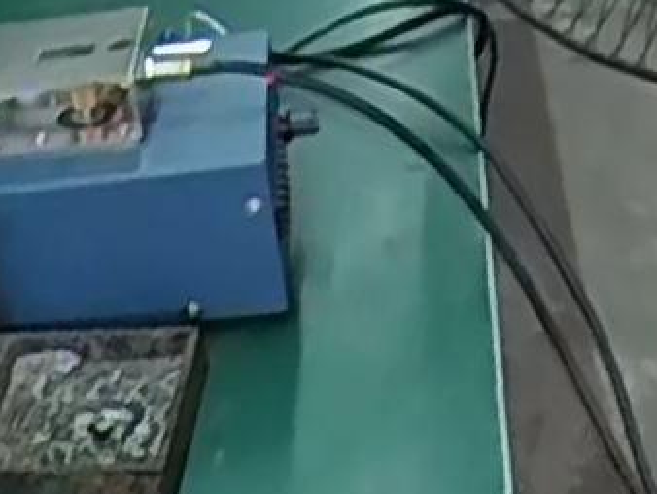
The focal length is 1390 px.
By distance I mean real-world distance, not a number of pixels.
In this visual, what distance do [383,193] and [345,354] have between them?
0.105 meters

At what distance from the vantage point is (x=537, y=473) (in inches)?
58.44

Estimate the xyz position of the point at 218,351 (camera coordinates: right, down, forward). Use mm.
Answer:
(-39, 37, 497)

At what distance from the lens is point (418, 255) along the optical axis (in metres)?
0.530

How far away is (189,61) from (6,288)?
10.9 cm

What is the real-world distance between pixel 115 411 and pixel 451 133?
0.224 metres

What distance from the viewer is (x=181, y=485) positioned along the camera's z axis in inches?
17.36

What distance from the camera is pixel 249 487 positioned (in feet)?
1.473

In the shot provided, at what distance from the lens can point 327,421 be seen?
46.6 centimetres

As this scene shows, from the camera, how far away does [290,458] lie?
0.460 m

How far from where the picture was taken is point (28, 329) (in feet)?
1.647

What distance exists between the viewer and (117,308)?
1.655 feet

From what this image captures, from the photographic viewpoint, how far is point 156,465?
16.92 inches

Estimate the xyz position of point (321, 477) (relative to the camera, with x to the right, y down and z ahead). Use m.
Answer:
(-0.002, 0.073, 0.445)

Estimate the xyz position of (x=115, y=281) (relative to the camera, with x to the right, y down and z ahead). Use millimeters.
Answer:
(-77, 12, 500)

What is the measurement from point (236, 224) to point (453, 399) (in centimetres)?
9.7
